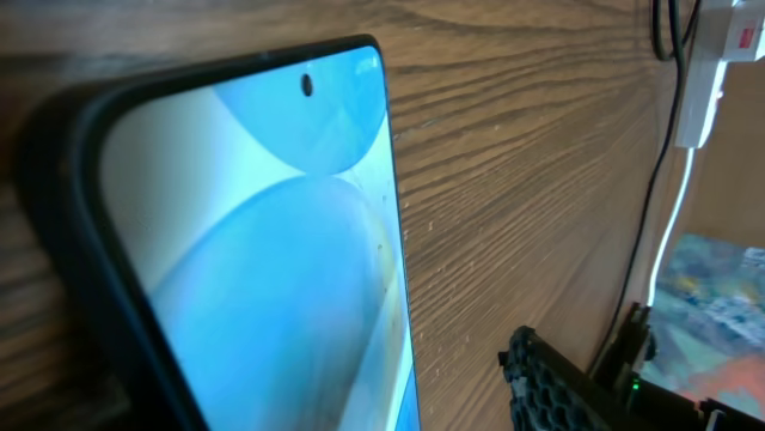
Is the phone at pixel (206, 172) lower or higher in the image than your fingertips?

Higher.

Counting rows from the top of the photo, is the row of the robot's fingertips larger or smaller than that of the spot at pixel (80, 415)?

Smaller.

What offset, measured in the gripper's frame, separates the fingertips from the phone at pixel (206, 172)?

Left 26 millimeters / up 52 millimeters / back 14 millimeters.

